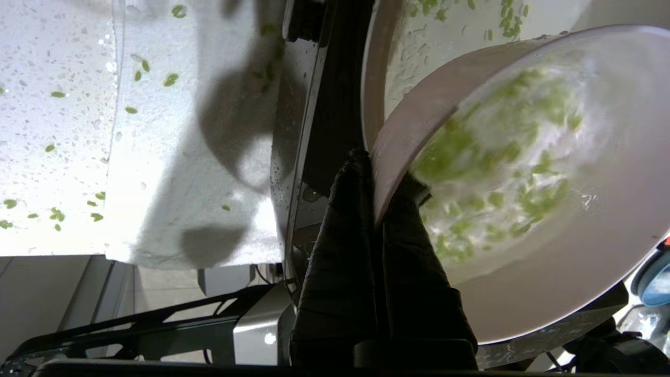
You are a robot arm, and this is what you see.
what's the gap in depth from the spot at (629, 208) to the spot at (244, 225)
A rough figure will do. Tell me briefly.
About 22 cm.
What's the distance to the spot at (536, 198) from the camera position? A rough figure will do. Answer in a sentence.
That's 17 cm.
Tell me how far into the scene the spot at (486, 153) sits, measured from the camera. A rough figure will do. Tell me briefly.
17 cm from the camera.
